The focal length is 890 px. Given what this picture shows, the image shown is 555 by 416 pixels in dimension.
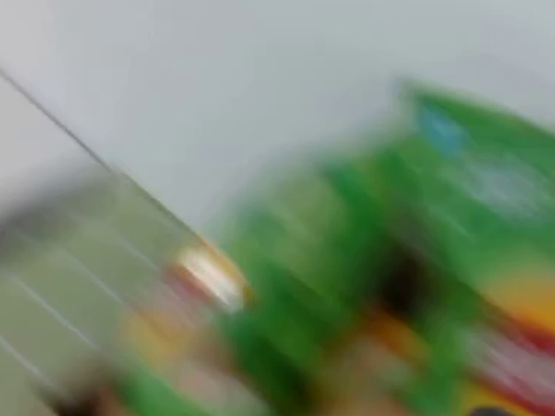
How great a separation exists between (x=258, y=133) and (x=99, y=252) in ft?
0.466

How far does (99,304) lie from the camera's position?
0.583 m

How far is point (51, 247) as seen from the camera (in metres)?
0.614

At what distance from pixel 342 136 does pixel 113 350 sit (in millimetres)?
197

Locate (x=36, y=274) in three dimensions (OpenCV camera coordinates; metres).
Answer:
(-0.159, 0.044, 0.596)

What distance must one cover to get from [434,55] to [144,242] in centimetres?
27.8

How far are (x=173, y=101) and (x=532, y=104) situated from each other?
11.32 inches

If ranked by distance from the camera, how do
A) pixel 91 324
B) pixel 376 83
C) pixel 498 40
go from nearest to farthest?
pixel 498 40 → pixel 376 83 → pixel 91 324

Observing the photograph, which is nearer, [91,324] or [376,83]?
[376,83]

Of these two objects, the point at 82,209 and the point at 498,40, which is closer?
the point at 498,40

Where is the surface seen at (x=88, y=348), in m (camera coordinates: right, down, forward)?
(-0.118, 0.088, 0.558)

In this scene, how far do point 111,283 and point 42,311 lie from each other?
0.160ft

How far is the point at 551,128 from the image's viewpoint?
397 millimetres

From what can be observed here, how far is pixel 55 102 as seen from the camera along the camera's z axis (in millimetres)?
729

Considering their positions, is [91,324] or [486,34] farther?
[91,324]

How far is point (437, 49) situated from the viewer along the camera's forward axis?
1.388ft

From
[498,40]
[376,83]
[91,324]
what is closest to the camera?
[498,40]

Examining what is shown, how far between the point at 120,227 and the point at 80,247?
0.108ft

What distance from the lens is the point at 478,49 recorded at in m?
0.407

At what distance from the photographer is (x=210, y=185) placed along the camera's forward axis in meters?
0.636

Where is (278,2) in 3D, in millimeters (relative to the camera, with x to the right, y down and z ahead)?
(1, -113, 496)

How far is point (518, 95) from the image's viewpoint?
0.402m

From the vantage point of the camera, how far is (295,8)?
49.0cm
